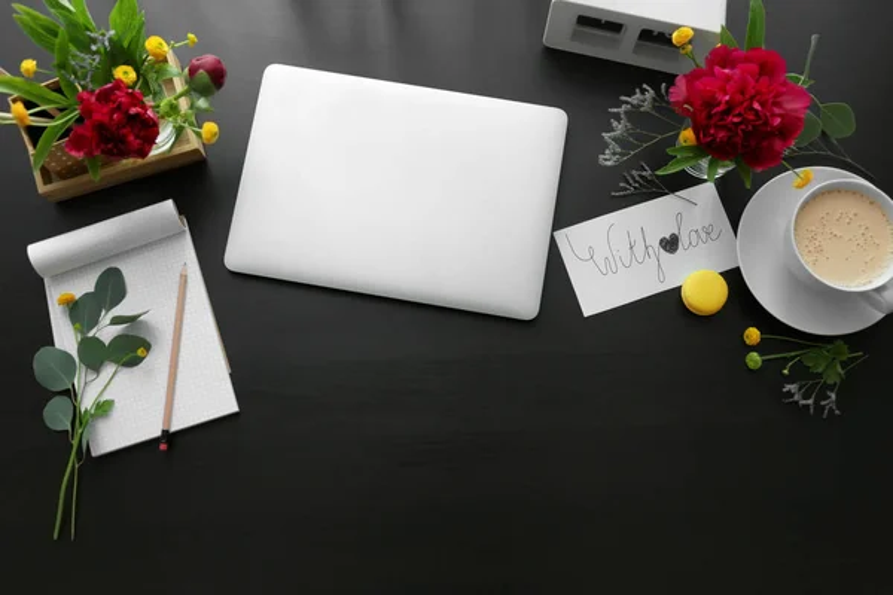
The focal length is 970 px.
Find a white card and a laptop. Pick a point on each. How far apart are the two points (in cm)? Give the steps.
White card: pixel (646, 249), depth ≈ 102.2 cm
Laptop: pixel (398, 192), depth ≈ 100.8 cm
Gap in the image plane ≈ 26.7 cm
Depth gap = 102.2 - 100.8 = 1.4 cm
Distance = sqrt(gap in the image plane^2 + depth gap^2) = sqrt(26.7^2 + 1.4^2) = 26.7 cm
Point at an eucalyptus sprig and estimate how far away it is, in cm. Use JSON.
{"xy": [85, 372], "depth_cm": 97.7}
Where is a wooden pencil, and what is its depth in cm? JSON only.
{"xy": [173, 363], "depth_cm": 97.9}
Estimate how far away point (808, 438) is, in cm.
99.4
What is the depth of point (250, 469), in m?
0.974
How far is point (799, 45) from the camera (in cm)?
106.8
